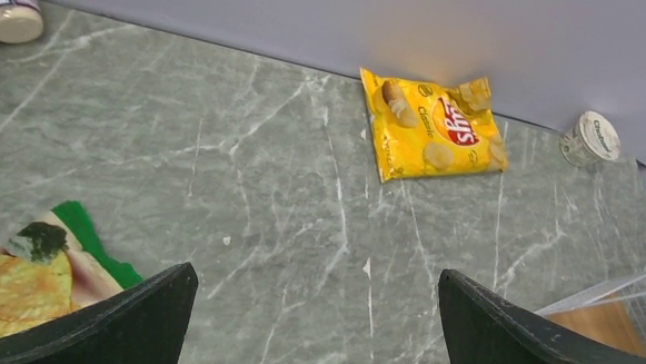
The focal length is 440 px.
> need to line the fingers up with the green snack bag at (33, 276), which way, left or right?
left
> Still short of the green snack bag at (33, 276) after the jaws advance 7 cm straight ahead? Return a boolean.
true
